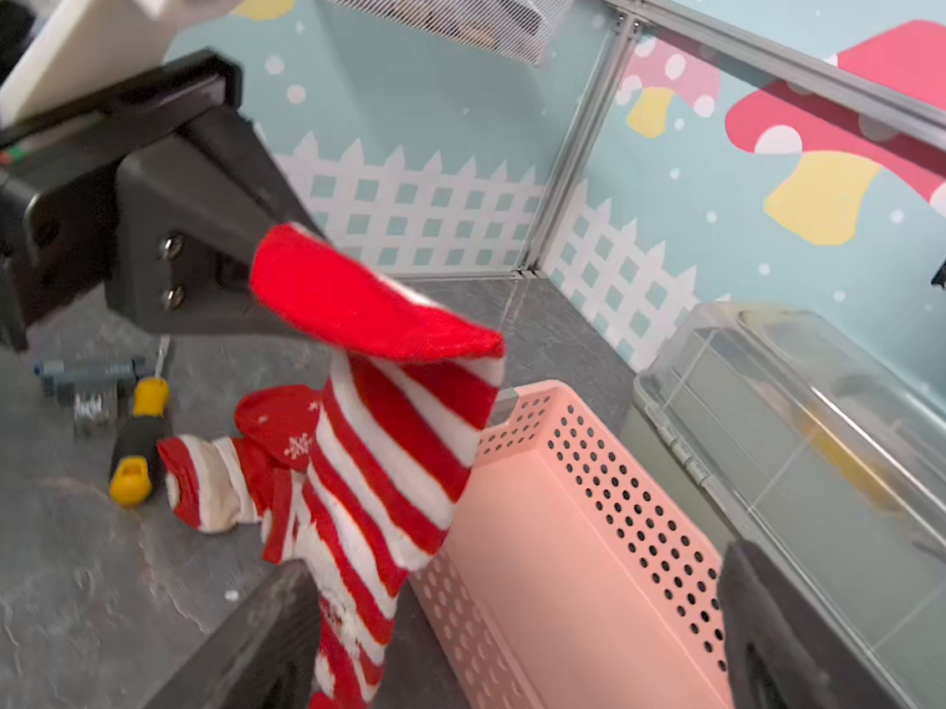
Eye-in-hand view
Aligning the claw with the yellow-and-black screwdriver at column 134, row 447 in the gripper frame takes 277 millimeters to the left and 197 millimeters down.
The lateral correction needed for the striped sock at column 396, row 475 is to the left.
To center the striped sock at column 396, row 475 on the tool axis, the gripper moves 35 millimeters to the left and 35 millimeters down.
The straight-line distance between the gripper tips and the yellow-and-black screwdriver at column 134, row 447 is 424 millimeters.
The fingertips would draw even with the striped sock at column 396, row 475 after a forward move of 64 millimeters.
